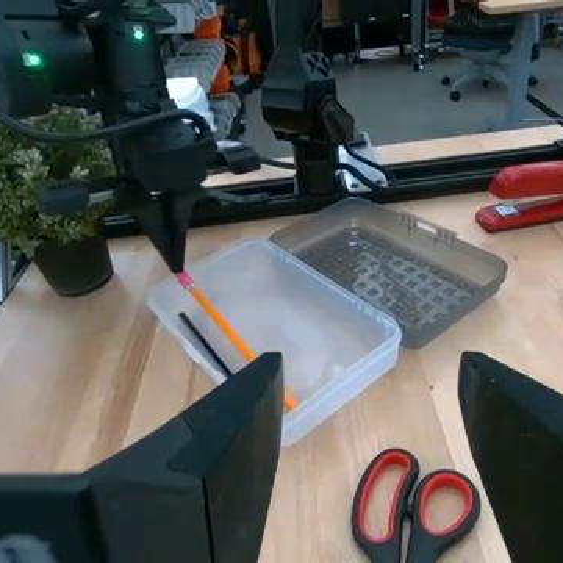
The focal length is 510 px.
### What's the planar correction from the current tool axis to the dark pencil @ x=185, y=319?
left: 139 millimetres, down: 143 millimetres

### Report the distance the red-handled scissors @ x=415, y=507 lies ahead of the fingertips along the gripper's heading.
142 millimetres

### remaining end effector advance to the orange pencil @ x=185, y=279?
353 millimetres

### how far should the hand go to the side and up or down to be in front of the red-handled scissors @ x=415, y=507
right: 46 millimetres, down: 178 millimetres

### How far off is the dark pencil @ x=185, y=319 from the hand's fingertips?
393 millimetres

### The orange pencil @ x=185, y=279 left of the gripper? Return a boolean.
true

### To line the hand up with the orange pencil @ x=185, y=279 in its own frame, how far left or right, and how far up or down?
left: 140 millimetres, down: 107 millimetres

